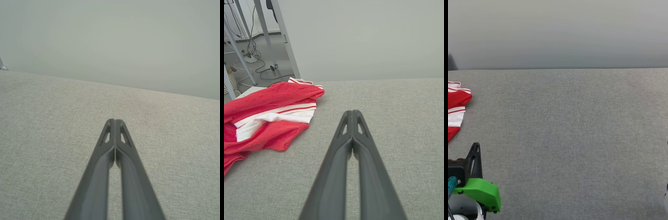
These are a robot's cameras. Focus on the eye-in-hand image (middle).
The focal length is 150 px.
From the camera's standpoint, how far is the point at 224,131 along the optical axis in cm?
27.2

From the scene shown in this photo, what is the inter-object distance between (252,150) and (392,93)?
1.061ft

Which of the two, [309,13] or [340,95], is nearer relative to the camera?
[340,95]

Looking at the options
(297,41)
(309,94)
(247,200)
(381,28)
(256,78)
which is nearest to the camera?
(247,200)

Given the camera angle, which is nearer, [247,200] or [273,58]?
[247,200]

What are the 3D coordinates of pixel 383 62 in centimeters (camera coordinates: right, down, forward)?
(21.5, -20.3, 61.9)

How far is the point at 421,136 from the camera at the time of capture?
0.817ft

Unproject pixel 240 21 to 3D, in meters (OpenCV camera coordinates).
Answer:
(-1.398, -1.322, 2.229)

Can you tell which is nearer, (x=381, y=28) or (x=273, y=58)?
(x=381, y=28)

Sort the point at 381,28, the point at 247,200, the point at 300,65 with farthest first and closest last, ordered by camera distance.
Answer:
the point at 300,65 > the point at 381,28 > the point at 247,200

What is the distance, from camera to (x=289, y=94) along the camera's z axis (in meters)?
0.307

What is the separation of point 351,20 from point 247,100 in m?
0.467

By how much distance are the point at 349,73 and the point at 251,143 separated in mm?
528

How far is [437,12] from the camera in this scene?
1.515 ft

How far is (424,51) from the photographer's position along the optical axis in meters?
0.552

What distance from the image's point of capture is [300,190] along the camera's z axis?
0.725ft

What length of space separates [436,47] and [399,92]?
35.3 cm

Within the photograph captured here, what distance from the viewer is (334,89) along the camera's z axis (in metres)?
0.419

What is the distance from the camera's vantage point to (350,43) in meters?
0.597

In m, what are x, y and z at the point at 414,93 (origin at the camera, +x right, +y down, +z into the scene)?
(0.197, -0.042, 0.351)

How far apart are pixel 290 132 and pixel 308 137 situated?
0.113 feet

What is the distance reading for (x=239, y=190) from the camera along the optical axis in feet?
0.778

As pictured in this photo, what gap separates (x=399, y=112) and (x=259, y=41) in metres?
2.949
